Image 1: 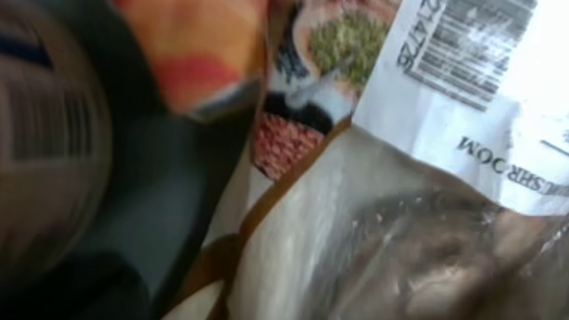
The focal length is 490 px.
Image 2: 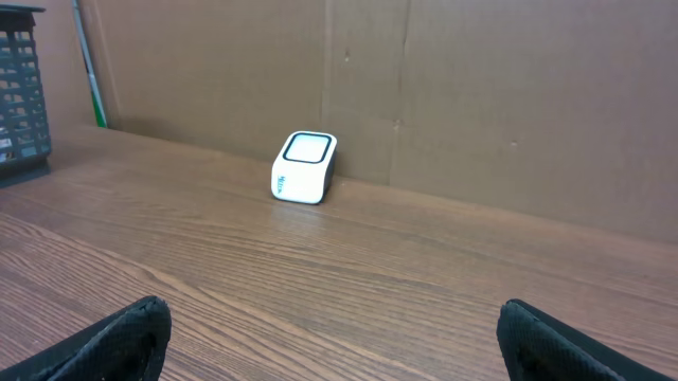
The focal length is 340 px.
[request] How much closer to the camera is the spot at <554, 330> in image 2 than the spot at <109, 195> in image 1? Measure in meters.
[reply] 0.038 m.
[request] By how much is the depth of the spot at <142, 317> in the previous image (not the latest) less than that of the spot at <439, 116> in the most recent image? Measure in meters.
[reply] 0.484 m.
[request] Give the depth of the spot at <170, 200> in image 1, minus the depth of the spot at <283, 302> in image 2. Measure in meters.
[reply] -0.249 m.
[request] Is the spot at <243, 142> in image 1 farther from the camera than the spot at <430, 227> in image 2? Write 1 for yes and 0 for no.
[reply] 0
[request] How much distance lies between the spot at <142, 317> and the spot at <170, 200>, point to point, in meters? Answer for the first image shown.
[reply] 0.028 m.
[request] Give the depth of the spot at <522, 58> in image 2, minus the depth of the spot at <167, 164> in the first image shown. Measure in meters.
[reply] 0.386 m.
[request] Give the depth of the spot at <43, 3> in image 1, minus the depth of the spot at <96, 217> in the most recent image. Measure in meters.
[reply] -0.391 m.
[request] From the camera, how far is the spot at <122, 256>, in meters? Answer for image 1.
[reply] 0.113 m.
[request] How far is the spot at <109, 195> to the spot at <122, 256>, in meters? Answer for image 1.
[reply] 0.014 m.
